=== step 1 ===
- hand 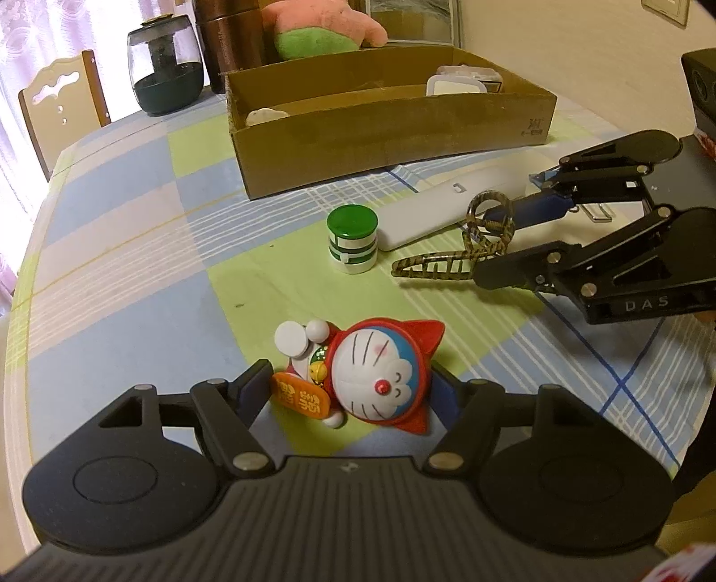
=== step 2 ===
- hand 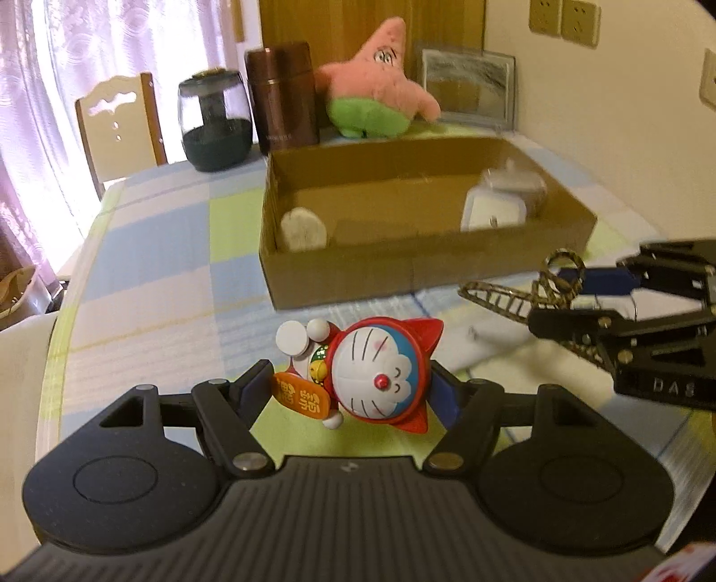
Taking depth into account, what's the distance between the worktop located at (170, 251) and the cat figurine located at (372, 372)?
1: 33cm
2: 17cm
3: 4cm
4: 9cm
1
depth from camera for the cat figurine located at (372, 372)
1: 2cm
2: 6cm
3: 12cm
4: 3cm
3
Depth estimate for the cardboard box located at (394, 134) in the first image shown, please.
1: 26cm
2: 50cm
1
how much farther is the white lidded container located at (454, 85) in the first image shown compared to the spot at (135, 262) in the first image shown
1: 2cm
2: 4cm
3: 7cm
3
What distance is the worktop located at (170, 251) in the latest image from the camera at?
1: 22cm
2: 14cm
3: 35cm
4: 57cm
3
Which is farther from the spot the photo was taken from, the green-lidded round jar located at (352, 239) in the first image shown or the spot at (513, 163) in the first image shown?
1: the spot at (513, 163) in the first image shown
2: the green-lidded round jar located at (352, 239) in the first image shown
1
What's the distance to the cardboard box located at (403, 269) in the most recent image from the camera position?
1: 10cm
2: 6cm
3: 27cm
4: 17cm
3
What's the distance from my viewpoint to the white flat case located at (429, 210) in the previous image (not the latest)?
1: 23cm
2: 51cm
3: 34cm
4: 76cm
1
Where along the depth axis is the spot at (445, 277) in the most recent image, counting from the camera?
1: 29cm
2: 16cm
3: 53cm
1
